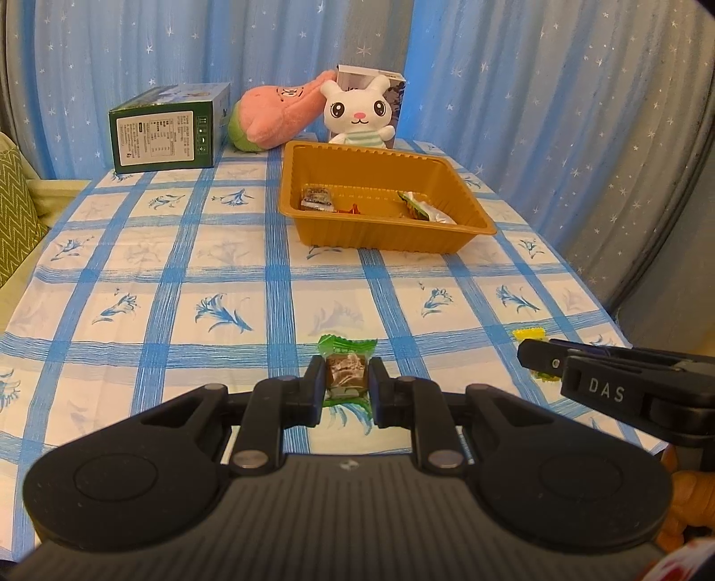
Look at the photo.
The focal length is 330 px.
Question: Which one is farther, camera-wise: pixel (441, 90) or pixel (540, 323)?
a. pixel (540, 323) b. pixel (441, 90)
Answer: b. pixel (441, 90)

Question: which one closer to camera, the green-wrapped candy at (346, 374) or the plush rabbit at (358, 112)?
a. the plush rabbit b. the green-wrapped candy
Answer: b. the green-wrapped candy

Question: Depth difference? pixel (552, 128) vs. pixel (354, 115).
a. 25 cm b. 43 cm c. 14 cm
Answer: a. 25 cm

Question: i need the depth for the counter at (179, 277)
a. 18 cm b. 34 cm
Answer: b. 34 cm

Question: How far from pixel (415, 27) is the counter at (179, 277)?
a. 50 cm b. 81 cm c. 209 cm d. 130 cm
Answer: b. 81 cm

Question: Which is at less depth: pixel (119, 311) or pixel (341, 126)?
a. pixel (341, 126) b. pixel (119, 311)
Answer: b. pixel (119, 311)

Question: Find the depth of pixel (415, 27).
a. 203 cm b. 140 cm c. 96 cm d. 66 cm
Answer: d. 66 cm

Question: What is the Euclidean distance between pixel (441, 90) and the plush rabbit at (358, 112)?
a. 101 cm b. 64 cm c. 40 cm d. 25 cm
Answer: c. 40 cm

